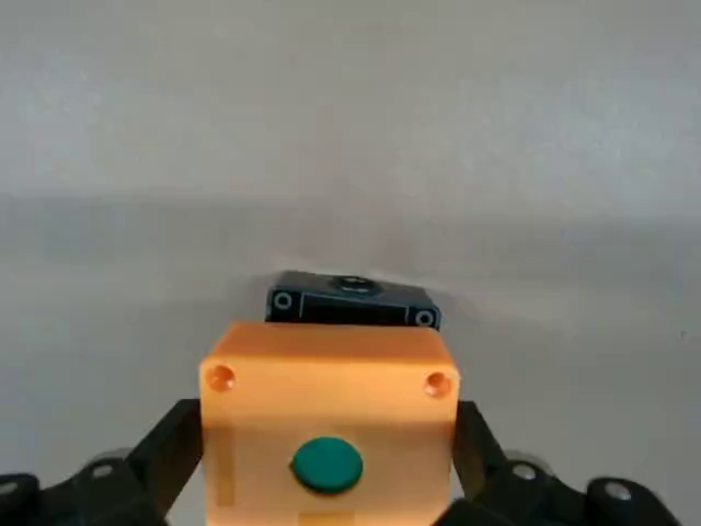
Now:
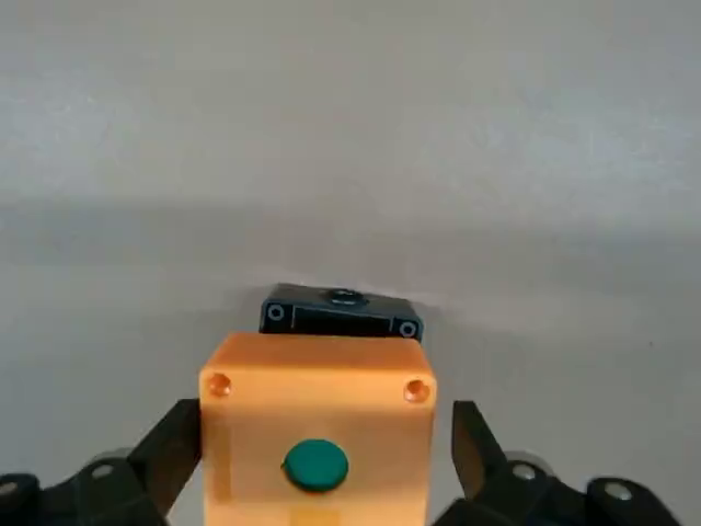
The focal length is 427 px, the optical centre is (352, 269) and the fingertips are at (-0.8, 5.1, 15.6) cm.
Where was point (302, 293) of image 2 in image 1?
[311, 280]
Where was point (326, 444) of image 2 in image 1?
[338, 442]
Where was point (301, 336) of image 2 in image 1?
[310, 326]
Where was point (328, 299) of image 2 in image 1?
[338, 287]
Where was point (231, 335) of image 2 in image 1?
[234, 325]
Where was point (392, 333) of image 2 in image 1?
[408, 322]
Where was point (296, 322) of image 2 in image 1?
[304, 311]
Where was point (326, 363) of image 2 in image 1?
[339, 354]
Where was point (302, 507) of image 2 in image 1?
[312, 511]
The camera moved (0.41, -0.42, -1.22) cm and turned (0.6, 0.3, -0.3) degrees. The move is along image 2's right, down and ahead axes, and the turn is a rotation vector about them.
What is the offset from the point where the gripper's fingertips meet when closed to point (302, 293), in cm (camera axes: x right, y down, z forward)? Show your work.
Match in image 1: (311, 280)
Lens distortion: small
With the camera's turn undone = (311, 280) rotated by (-0.6, -0.3, 0.3) degrees = (309, 284)
Disparity in y = 284 - 293 = -9 px, too small to triangulate
Depth ~ 19.9 cm
Right of the camera = (x - centre x) * depth / focal length = (302 - 352) * 19.9 / 427 = -2.3 cm
Down from the camera = (y - centre y) * depth / focal length = (293 - 269) * 19.9 / 427 = 1.1 cm
Offset = (right, down, depth) - fingertips = (-2.3, 1.1, 19.9) - (-0.8, 5.1, 15.6) = (-1.5, -4.0, 4.3) cm
Between the fingers? no
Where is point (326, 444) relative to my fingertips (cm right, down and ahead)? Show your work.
Match in image 1: (338, 442)
Lens distortion: small
With the camera's turn undone = (338, 442) rotated by (-0.6, -0.3, 0.3) degrees = (335, 447)
Disparity in x = 335 - 326 = 9 px, too small to triangulate
Depth ~ 13.5 cm
Right of the camera = (x - centre x) * depth / focal length = (326 - 352) * 13.5 / 427 = -0.8 cm
Down from the camera = (y - centre y) * depth / focal length = (444 - 269) * 13.5 / 427 = 5.5 cm
Offset = (right, down, depth) - fingertips = (-0.8, 5.5, 13.5) - (-0.8, 5.1, 15.6) = (0.0, 0.4, -2.1) cm
Between the fingers? yes
